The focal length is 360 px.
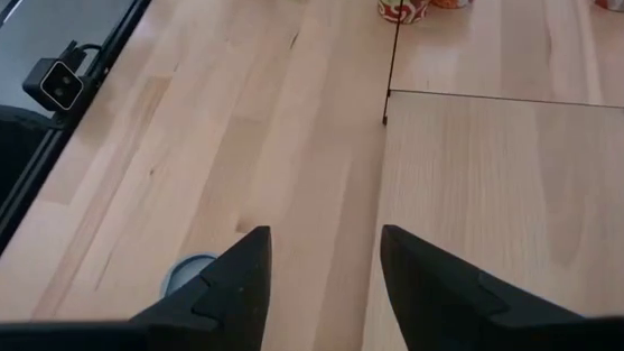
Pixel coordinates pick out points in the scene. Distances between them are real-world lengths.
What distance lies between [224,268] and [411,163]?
246 mm

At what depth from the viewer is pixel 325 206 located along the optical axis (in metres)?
0.336

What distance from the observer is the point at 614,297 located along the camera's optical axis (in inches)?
9.33

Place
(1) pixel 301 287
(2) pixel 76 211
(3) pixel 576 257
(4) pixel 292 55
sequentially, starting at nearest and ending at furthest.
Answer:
(3) pixel 576 257
(1) pixel 301 287
(2) pixel 76 211
(4) pixel 292 55

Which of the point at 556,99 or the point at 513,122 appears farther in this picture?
the point at 556,99

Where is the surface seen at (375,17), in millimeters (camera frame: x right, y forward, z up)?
(78, 454, 194)

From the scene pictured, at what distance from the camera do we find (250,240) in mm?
91

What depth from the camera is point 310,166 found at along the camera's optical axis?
0.362 m

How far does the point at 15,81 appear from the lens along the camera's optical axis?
154.1 cm

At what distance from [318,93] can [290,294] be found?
218 millimetres

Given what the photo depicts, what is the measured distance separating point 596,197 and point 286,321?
0.828ft

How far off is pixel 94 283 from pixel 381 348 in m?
0.262

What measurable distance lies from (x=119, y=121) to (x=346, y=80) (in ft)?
0.874

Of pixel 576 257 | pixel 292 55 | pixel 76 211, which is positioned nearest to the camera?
pixel 576 257

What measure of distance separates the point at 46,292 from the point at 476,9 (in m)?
0.554

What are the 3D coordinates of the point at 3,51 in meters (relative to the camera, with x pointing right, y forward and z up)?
(-1.443, 1.638, 0.583)

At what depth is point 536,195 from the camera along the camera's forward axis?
27.7 cm

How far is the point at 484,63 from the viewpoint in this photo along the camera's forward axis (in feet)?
1.331

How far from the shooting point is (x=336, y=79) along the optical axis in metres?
0.414

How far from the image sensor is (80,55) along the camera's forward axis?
1.416ft

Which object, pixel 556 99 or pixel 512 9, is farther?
pixel 512 9

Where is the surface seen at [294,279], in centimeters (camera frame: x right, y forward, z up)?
(-1.6, 30.7, -8.9)

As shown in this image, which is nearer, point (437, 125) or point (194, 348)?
point (194, 348)
